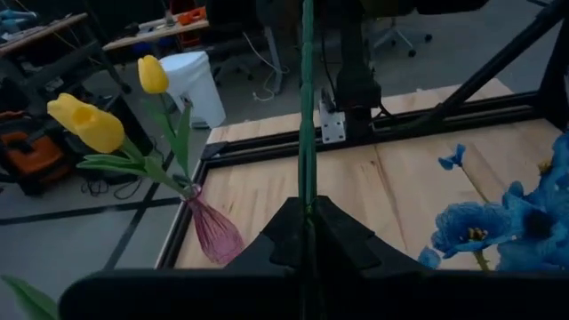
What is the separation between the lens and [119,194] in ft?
6.796

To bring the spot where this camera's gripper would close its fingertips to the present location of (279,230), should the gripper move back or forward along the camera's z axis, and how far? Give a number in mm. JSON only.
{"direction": "back", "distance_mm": 34}

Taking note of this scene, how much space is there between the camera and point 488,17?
2.922 meters

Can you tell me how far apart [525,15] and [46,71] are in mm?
4582

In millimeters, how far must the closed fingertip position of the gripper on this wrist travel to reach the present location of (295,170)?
508

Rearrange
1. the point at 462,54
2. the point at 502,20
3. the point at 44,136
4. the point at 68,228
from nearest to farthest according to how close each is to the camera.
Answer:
1. the point at 68,228
2. the point at 44,136
3. the point at 462,54
4. the point at 502,20

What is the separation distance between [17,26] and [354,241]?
13.812ft

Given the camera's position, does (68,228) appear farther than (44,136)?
No

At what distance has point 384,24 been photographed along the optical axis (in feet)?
10.338

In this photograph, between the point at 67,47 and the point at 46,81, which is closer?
the point at 46,81

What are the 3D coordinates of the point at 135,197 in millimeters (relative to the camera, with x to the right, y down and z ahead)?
(-1058, 249, 2005)

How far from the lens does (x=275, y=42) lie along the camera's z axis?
282.8 centimetres

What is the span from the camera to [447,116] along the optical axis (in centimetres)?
60.5

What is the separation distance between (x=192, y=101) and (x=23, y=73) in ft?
5.442

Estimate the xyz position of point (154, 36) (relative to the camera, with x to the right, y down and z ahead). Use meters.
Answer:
(-1.121, -1.070, 2.417)

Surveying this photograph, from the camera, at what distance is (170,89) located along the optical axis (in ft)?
7.323

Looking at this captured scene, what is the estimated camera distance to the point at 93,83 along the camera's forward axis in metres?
3.503

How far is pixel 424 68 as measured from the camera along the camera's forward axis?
244.1 centimetres

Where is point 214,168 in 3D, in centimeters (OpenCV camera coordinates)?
(-17.1, 1.5, 68.6)

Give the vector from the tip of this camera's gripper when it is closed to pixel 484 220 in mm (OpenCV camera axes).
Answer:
(75, 6, 12)

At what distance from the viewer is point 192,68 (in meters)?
2.132

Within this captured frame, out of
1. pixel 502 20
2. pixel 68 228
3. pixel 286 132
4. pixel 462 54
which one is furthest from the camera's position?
pixel 502 20

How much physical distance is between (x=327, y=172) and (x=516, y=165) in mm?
328

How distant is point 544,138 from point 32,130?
2.913 metres

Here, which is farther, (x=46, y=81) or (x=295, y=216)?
(x=46, y=81)

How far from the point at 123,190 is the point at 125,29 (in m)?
1.546

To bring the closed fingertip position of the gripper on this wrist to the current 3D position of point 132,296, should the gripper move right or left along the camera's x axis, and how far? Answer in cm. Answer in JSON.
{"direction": "left", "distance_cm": 2.9}
